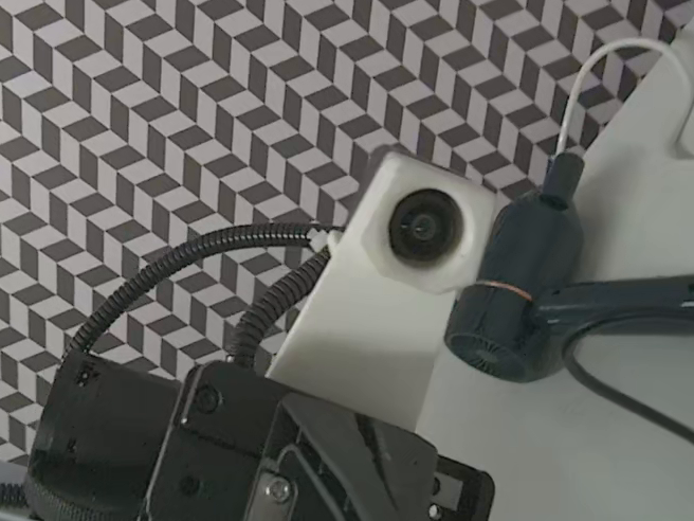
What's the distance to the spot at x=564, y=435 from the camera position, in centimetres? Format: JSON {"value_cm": 47.0}
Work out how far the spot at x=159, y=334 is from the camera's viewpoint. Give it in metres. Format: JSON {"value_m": 0.633}
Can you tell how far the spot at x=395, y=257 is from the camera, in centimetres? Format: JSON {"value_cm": 20.1}
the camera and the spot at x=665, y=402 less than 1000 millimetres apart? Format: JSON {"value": true}
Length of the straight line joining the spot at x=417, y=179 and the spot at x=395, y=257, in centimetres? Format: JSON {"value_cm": 2.0}
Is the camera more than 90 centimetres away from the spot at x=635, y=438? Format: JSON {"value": false}
